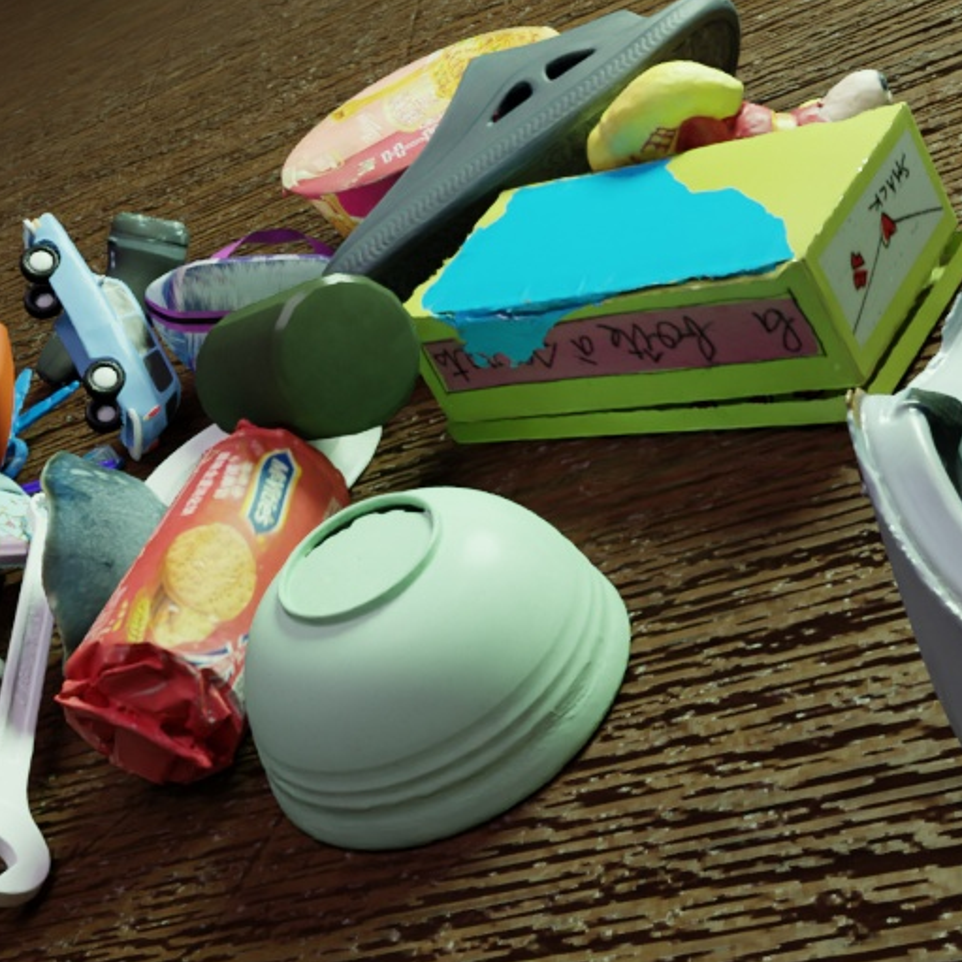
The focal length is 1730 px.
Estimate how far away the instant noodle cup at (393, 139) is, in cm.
102.8
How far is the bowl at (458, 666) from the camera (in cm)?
64.0
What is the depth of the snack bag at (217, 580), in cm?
73.1
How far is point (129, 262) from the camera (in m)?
1.14
